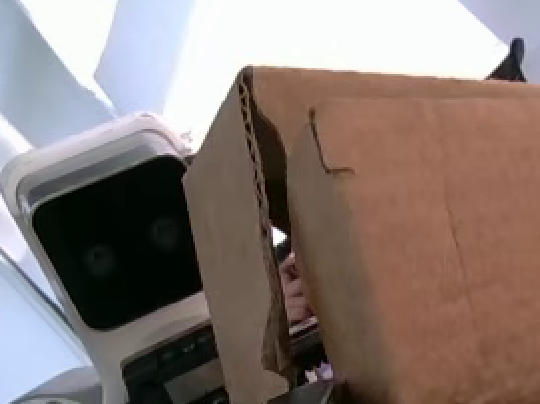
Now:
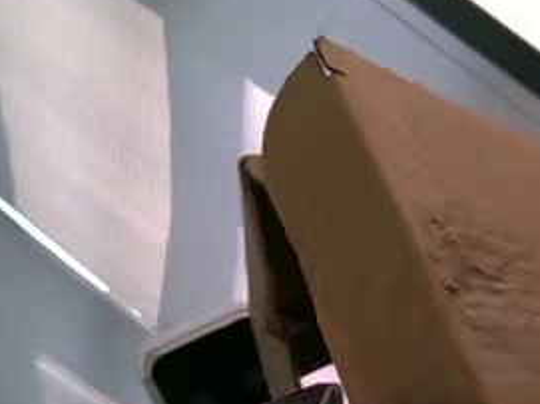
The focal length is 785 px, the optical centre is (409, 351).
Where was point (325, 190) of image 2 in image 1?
moved
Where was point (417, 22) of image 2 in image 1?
out of view
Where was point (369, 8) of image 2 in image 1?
out of view
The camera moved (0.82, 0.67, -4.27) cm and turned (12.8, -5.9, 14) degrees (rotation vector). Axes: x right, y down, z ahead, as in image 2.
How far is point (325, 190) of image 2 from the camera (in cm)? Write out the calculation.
Match in image 1: it moved, so can't triangulate
Estimated depth ~ 12.0 cm
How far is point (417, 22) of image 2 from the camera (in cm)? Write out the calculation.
Match in image 1: out of view, so can't triangulate
Estimated depth ~ 107.9 cm
